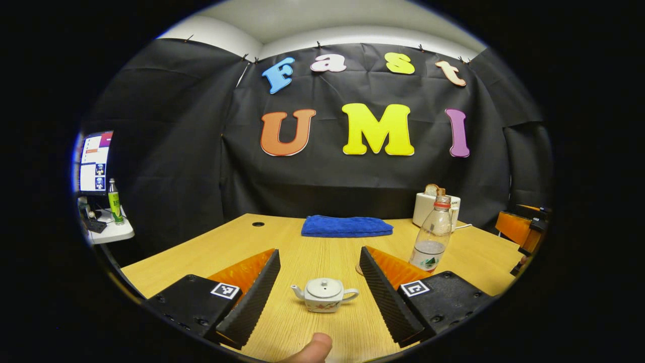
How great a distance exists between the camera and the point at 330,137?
0.710 m

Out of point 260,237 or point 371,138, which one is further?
point 371,138

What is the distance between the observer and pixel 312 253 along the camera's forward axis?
40.0cm

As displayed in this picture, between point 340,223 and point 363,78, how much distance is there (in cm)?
83.0

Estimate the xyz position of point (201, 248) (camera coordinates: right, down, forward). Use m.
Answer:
(-0.336, 0.207, 0.311)

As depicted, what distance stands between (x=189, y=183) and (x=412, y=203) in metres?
1.090

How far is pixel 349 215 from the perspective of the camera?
697mm

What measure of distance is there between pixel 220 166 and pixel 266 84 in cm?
64.3

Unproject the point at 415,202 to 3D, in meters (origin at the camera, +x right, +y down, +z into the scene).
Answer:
(0.403, 0.094, 0.597)

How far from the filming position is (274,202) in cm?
75.5

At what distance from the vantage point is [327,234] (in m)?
0.511

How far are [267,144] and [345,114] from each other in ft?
1.389

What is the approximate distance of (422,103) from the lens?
59.4 cm

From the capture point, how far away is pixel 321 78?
2.359 feet

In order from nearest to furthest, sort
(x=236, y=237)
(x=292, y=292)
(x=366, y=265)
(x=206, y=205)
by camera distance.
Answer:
1. (x=366, y=265)
2. (x=292, y=292)
3. (x=236, y=237)
4. (x=206, y=205)

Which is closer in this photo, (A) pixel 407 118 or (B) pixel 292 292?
(B) pixel 292 292

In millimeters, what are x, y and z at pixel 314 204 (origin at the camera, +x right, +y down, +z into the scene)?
(-34, 109, 717)

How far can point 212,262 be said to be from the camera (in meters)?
0.270

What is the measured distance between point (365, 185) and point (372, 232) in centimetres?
24.3

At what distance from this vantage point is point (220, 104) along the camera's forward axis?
2.353 feet

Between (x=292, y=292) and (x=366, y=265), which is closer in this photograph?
(x=366, y=265)

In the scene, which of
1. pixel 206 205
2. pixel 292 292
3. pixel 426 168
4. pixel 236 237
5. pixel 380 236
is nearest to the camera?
pixel 292 292

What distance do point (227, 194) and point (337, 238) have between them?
65.3 centimetres
